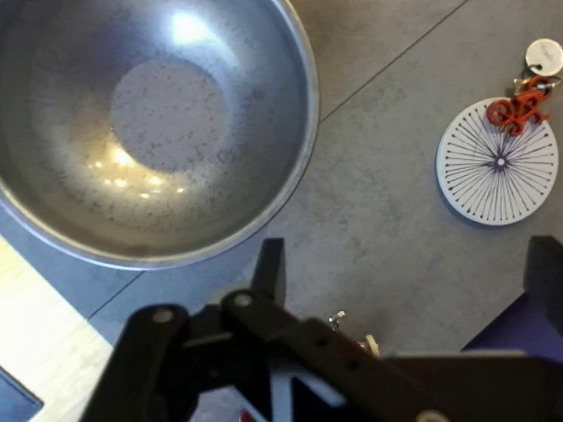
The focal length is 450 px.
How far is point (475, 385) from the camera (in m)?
0.087
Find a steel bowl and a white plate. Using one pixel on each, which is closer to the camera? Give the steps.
Steel bowl: pixel (137, 85), depth ~ 32.7 cm
White plate: pixel (496, 166), depth ~ 36.1 cm
Depths: 32.7 < 36.1
Closer: steel bowl
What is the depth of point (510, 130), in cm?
35.8
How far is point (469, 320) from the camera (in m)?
0.377
